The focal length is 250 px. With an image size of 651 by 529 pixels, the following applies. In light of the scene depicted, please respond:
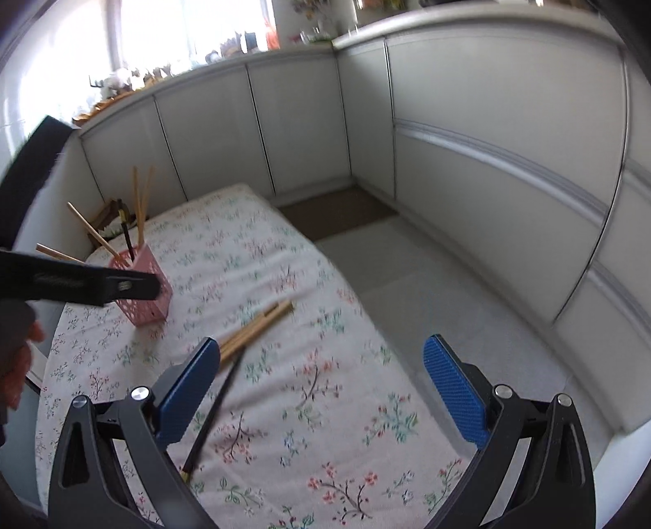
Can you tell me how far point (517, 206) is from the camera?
0.449 m

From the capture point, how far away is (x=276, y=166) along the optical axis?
42.48 inches

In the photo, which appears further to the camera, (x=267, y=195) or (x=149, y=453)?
(x=267, y=195)

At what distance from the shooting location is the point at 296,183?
1171 millimetres

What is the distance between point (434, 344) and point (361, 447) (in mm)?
134

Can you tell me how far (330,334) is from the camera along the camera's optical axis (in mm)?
264

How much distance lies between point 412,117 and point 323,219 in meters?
0.571

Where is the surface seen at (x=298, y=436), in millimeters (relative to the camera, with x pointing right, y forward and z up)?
(-23, 181, -148)

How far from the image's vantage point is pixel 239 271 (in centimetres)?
37.6

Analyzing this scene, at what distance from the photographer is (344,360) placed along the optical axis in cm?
23.5

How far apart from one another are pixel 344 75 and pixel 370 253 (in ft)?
2.605

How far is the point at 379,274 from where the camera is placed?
784 mm

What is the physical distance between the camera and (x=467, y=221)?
64.2 centimetres

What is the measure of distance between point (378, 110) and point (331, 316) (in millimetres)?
843

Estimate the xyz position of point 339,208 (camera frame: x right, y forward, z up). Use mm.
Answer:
(65, 1142, 256)

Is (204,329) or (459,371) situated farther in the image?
(204,329)

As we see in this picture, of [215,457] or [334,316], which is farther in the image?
[334,316]

